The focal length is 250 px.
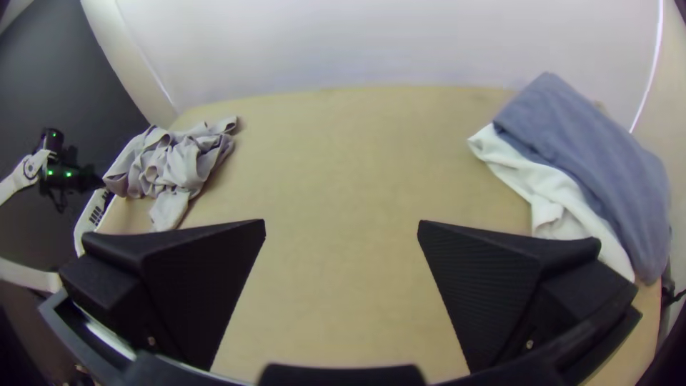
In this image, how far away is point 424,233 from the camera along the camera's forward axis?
0.100m

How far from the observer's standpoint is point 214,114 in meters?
0.625

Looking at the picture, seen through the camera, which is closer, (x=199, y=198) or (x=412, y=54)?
(x=199, y=198)

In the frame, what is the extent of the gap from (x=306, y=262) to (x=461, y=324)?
8.76 inches

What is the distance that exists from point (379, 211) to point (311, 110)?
0.276 meters

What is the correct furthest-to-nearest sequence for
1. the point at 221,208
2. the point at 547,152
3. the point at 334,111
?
the point at 334,111
the point at 221,208
the point at 547,152

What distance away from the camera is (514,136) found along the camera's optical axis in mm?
248

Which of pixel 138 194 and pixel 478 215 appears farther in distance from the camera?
pixel 138 194

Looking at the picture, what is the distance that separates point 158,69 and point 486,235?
127.4 centimetres

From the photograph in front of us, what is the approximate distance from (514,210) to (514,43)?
15.22 inches

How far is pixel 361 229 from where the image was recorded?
27.6 cm

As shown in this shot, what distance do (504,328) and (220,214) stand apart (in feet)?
1.278

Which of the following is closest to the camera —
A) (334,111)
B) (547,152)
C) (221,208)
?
(547,152)

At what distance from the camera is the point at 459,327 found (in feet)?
0.216

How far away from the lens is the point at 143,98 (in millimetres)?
1082

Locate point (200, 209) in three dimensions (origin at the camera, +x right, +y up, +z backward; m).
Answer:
(-0.249, -0.079, -0.371)

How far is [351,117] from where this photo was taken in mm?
427

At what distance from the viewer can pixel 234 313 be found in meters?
0.232

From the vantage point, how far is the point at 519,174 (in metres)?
0.235

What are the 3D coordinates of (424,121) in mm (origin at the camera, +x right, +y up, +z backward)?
(129, 68, -372)

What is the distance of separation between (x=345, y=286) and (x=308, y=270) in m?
0.048

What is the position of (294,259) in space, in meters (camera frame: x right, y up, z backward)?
(-0.058, -0.112, -0.269)

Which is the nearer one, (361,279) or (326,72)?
(361,279)
